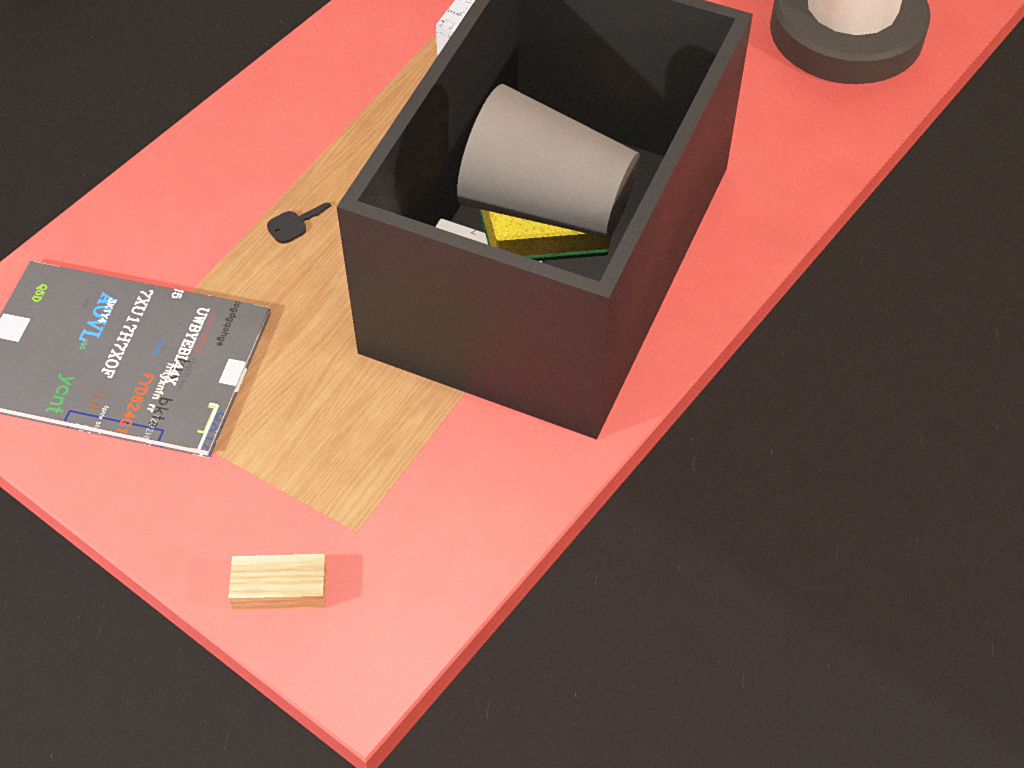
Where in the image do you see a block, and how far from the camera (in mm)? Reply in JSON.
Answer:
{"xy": [278, 582], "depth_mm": 1026}

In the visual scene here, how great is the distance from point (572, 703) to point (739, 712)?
0.623ft

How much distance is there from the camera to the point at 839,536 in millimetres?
1827

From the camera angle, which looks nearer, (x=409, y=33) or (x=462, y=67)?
(x=462, y=67)

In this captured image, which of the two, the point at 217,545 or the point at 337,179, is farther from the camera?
the point at 337,179

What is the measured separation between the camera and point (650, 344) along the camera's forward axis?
1166 mm

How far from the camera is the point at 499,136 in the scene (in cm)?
103.2

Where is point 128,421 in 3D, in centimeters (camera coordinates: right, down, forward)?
(-28.6, 2.8, 111.3)

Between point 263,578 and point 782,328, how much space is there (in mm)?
1139

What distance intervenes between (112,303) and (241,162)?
0.182 m

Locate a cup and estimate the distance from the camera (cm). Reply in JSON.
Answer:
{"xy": [544, 167], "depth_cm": 103.1}

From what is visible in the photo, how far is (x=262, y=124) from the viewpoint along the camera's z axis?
1.304m

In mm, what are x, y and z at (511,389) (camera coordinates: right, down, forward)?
(0, 4, 1109)

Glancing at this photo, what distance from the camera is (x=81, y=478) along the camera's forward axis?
3.596 feet

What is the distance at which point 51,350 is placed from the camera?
115.1 cm

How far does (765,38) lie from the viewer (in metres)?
1.366

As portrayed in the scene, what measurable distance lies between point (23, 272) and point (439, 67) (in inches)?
14.93

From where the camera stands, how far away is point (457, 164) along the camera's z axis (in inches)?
47.30

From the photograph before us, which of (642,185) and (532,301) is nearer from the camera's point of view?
(532,301)
